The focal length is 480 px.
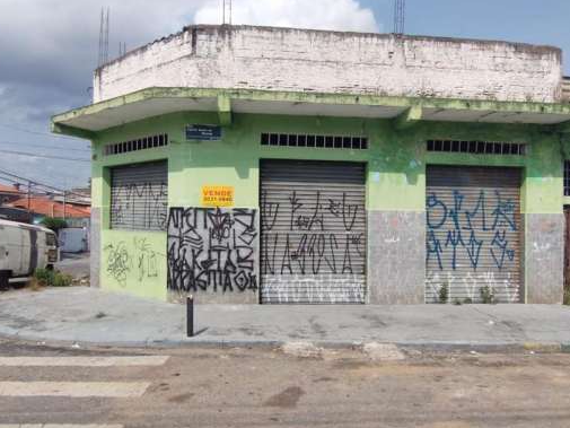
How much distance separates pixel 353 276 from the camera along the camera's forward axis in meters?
10.7

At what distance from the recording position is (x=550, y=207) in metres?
11.0

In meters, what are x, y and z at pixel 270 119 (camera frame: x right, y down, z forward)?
(-0.32, -2.06, 10.36)

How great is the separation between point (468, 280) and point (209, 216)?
6105mm

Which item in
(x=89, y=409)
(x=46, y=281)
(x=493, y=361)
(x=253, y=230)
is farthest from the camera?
(x=46, y=281)

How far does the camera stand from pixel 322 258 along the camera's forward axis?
35.1 feet

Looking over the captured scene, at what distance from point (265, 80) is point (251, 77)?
0.33 meters

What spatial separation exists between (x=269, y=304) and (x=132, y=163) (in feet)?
15.9

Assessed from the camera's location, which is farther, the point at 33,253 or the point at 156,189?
the point at 33,253

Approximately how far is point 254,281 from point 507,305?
18.7 ft

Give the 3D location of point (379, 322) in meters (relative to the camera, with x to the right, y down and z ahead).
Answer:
(1.76, 2.01, 8.85)

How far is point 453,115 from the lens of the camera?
10209 mm

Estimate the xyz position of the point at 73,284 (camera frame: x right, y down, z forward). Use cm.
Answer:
(-607, 201, 1377)

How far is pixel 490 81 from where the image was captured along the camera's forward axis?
35.7 feet

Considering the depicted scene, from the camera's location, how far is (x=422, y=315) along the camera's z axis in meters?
9.46

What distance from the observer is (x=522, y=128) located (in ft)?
35.9

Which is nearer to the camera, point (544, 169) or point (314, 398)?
point (314, 398)

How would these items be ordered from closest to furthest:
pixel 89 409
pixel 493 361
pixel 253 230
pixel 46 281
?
pixel 89 409, pixel 493 361, pixel 253 230, pixel 46 281

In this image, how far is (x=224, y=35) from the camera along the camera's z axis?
10318 mm

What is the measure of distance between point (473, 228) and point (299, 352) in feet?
19.3

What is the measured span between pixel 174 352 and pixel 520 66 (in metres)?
9.79

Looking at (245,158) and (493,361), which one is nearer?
(493,361)

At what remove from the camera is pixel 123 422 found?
4520 millimetres
